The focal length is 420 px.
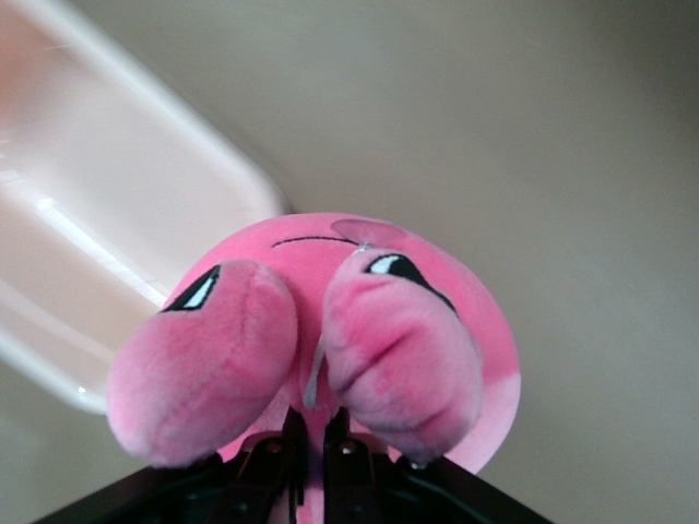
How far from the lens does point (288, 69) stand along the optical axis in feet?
1.342

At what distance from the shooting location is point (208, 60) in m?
0.409

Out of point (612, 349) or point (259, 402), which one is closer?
point (259, 402)

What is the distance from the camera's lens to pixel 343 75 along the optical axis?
41.0 centimetres

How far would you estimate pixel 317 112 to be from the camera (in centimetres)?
41.8

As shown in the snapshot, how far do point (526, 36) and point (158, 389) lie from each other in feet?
1.446

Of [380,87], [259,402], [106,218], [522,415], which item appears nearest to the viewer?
[259,402]

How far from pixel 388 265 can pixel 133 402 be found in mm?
79

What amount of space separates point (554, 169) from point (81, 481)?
66.1 cm

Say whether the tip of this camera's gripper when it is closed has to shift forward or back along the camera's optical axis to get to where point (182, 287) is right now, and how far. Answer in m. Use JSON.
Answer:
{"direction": "forward", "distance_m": 0.026}

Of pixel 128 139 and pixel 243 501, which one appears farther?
pixel 128 139

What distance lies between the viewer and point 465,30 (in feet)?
1.307

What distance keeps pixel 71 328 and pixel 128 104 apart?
0.253 m

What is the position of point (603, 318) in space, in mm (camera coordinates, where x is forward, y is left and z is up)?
(458, -274, -60)

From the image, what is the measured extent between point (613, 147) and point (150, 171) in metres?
0.470

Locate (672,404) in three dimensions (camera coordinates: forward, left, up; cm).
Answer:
(47.9, -36.6, -16.1)

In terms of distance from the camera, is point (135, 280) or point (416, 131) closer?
point (416, 131)

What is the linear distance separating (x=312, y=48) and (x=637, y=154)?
338mm

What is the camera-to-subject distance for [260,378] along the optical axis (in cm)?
11.4

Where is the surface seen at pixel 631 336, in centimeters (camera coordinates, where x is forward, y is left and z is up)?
(46.2, -30.9, -8.1)

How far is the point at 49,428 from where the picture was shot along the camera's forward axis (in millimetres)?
506

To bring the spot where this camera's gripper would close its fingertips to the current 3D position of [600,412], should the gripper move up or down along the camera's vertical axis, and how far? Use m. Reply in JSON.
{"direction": "down", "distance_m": 0.112}

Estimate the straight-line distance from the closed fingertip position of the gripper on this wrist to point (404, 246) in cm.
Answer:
7.5

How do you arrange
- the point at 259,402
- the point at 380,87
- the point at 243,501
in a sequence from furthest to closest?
the point at 380,87
the point at 259,402
the point at 243,501

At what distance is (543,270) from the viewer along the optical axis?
1.470ft

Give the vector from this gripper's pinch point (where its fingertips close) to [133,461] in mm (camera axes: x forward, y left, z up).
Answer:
(336, 250, -176)

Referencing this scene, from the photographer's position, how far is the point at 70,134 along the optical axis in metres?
0.426
